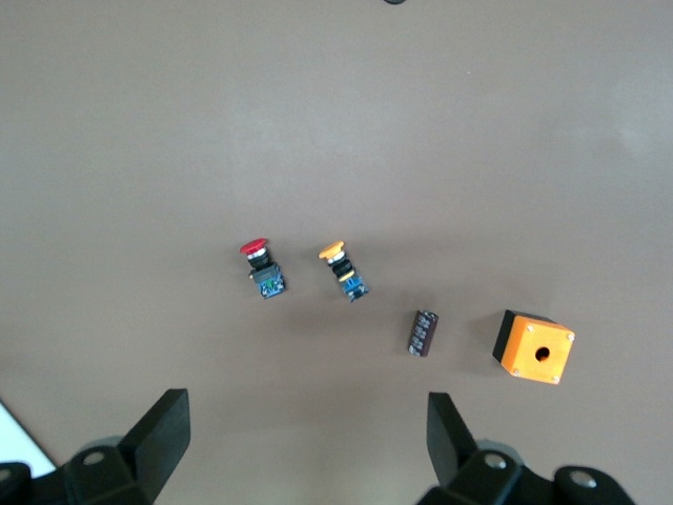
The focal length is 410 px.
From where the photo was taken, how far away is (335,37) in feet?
1.740

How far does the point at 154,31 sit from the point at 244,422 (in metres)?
0.560

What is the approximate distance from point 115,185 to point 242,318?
25.2cm

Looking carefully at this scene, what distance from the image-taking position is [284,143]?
551mm

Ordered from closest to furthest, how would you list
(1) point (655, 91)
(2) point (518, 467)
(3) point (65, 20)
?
(2) point (518, 467)
(3) point (65, 20)
(1) point (655, 91)

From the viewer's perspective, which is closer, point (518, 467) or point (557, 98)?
point (518, 467)

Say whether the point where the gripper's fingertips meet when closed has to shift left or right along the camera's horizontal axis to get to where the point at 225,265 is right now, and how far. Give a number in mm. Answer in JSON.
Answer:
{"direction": "left", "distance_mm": 150}

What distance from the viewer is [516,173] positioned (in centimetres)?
56.7

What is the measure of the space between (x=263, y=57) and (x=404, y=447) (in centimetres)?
60.4

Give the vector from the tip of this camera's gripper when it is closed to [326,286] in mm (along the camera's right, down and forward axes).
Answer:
(-7, -13, 422)

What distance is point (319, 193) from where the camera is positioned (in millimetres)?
563

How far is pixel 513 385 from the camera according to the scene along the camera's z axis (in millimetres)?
621

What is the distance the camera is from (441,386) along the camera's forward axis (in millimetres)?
617

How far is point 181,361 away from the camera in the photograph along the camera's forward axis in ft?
1.956

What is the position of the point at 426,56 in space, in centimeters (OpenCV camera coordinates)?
(11.6, -26.3, 53.8)

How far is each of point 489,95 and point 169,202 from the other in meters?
0.460

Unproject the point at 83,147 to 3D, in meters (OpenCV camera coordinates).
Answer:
(-0.344, -0.143, 0.542)

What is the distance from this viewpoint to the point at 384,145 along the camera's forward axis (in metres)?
0.555

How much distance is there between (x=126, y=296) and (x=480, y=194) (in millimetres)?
521

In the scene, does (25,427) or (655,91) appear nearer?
(655,91)

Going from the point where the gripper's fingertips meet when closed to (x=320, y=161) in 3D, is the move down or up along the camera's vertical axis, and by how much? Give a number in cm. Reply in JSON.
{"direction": "up", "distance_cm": 18.6}

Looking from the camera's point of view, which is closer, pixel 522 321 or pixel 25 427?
pixel 522 321

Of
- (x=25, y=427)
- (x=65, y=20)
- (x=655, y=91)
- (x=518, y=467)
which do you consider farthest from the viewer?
(x=25, y=427)

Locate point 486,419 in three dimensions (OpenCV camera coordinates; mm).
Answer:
(229, 257, 629)

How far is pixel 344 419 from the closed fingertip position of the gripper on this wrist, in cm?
49.6

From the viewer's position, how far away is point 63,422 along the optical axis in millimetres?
604

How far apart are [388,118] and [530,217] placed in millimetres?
246
